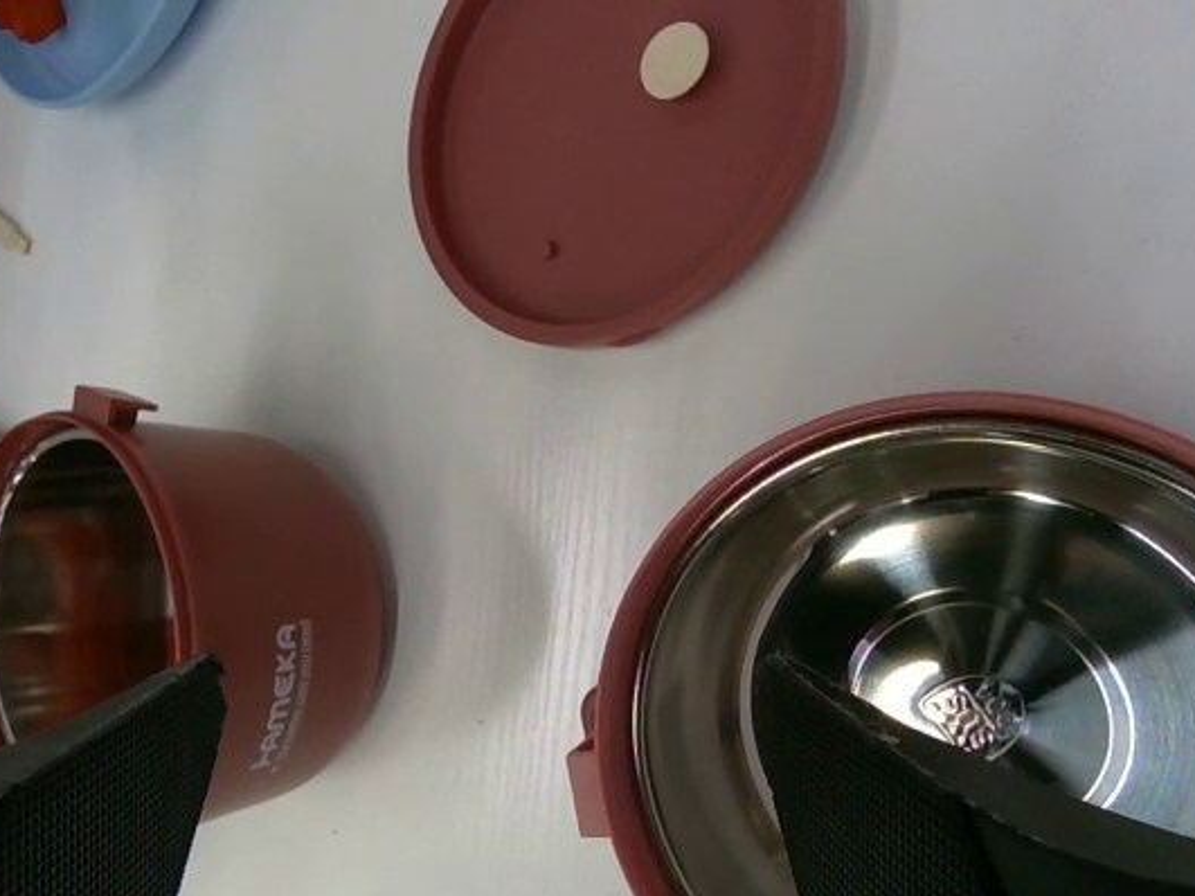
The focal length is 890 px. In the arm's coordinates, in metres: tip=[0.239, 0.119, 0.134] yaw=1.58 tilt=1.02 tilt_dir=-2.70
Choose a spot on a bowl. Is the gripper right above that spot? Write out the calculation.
Bowl: at (998, 563)
Going straight down, the gripper lands at: (649, 639)
Error right in the picture ≈ 0.067 m
Error up in the picture ≈ 0.018 m
Picture right, in the arm's axes = (cos(yaw), sin(yaw)) = (cos(1.58), sin(1.58)) = (-0.009, 1.000)
Picture up, in the arm's axes = (-sin(yaw), cos(yaw)) = (-1.000, -0.009)
Move = error right × picture right + error up × picture up = 0.067 × (-0.009, 1.000) + 0.018 × (-1.000, -0.009) = (-0.019, 0.067) m
Goal = tip + move = (0.239, 0.119) + (-0.019, 0.067) = (0.220, 0.186) m
Length of the move = √((-0.019)² + 0.067²) = 0.070 m
Lined up (within 0.02 m)? 0.070 ≥ 0.02, so no
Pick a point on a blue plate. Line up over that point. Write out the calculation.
Blue plate: at (113, 43)
Going straight down, the gripper lands at: (649, 639)
Error right in the picture ≈ -0.296 m
Error up in the picture ≈ 0.260 m
Picture right, in the arm's axes = (cos(yaw), sin(yaw)) = (cos(1.58), sin(1.58)) = (-0.009, 1.000)
Picture up, in the arm's axes = (-sin(yaw), cos(yaw)) = (-1.000, -0.009)
Move = error right × picture right + error up × picture up = -0.296 × (-0.009, 1.000) + 0.260 × (-1.000, -0.009) = (-0.257, -0.298) m
Goal = tip + move = (0.239, 0.119) + (-0.257, -0.298) = (-0.018, -0.179) m
Length of the move = √((-0.257)² + (-0.298)²) = 0.394 m
Lined up to begin with (within 0.02 m)? 0.394 ≥ 0.02, so no
